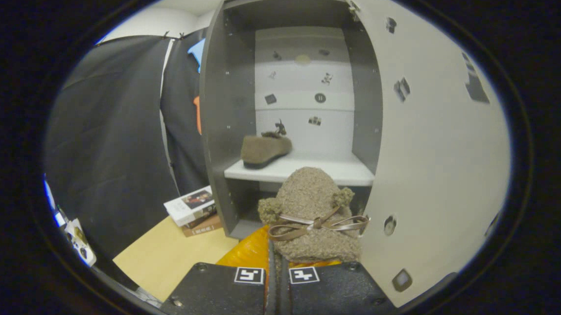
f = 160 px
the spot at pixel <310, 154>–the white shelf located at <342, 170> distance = 185 mm
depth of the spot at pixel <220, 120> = 348 mm
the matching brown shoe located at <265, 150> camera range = 381 mm
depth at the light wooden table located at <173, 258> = 359 mm
